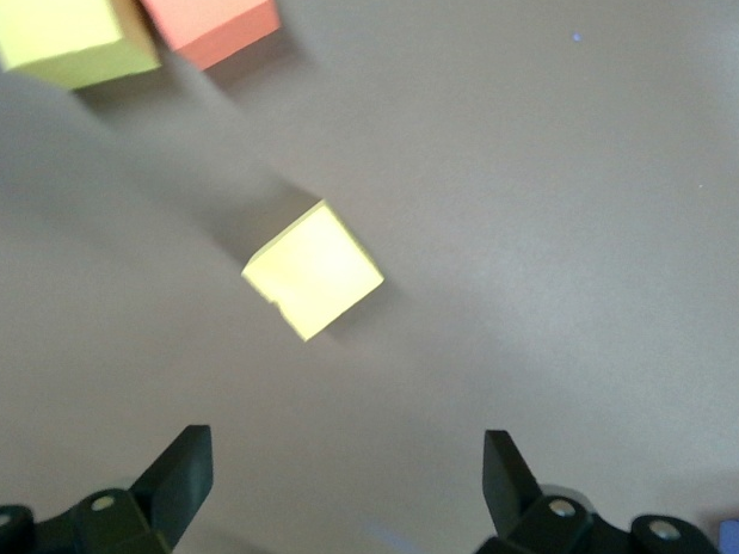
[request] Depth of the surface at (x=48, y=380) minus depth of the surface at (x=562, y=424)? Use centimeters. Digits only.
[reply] -5.8
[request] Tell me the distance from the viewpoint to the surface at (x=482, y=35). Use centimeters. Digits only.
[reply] 31.6
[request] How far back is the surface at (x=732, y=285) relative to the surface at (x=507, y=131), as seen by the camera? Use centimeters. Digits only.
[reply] 5.0
